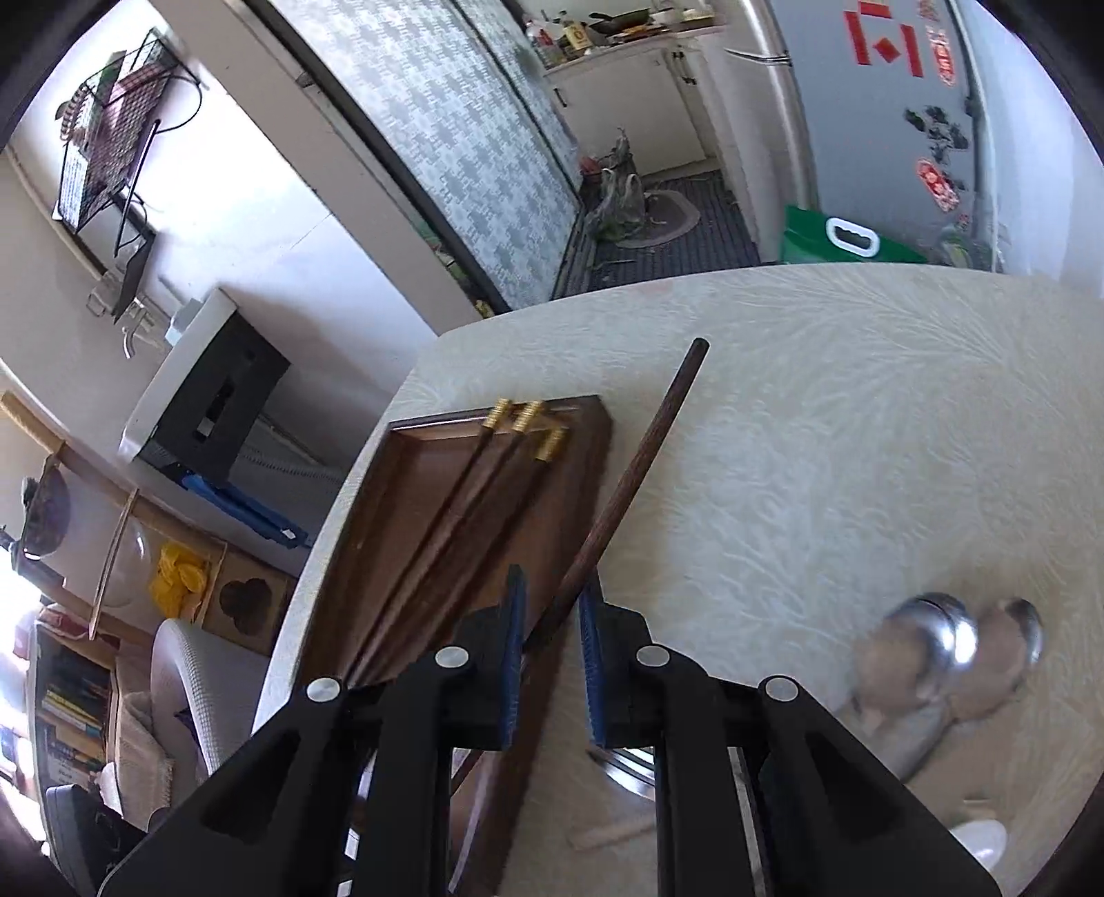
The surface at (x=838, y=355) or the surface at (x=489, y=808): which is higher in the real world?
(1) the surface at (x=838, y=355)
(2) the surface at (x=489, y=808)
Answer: 2
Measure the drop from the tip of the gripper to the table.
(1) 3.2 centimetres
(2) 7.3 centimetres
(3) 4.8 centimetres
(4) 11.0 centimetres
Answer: 2
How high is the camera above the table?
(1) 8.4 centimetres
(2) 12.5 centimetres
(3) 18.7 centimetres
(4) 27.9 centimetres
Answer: 3
